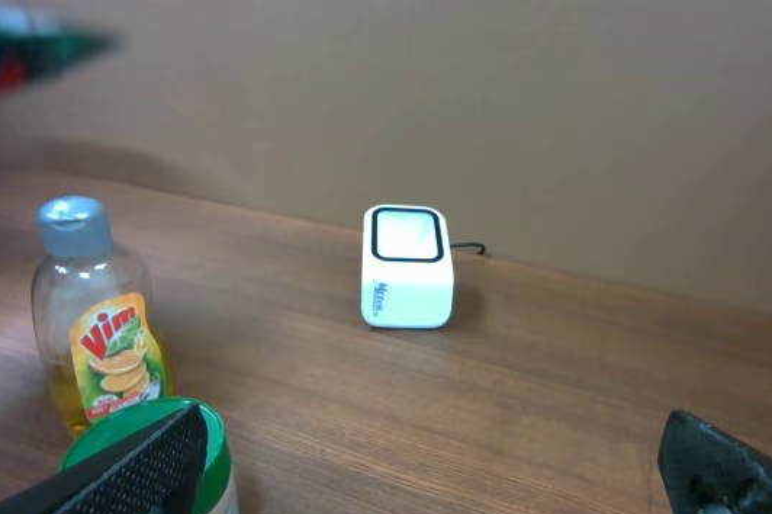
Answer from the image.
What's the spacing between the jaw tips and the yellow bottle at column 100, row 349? Approximately 26.2 cm.
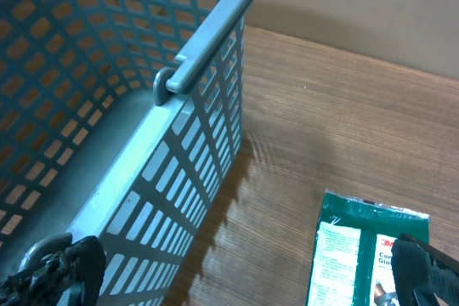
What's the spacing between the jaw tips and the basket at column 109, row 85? Approximately 43.4 cm.
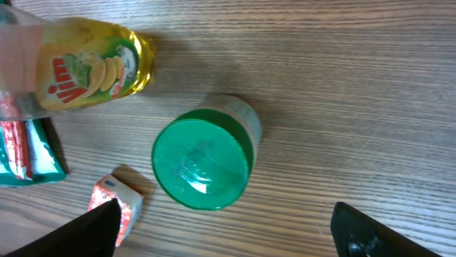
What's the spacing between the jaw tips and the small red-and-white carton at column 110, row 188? Approximately 21.0 cm.
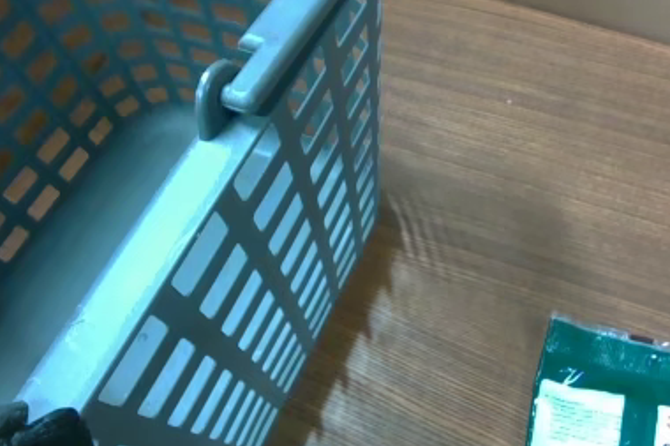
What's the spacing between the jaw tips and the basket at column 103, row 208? Approximately 41.8 cm.
